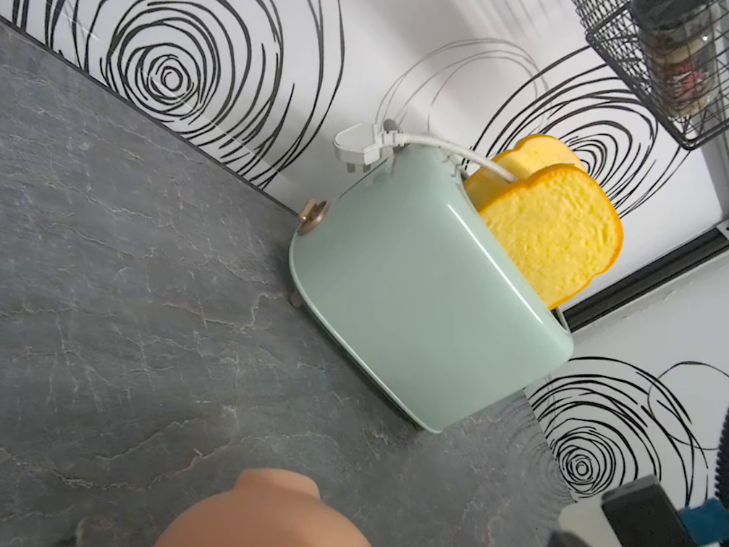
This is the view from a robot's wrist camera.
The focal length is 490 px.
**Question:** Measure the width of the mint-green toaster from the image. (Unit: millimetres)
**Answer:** About 148 mm.

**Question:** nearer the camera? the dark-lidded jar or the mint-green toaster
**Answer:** The dark-lidded jar.

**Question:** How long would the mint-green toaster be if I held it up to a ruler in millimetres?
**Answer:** About 217 mm.

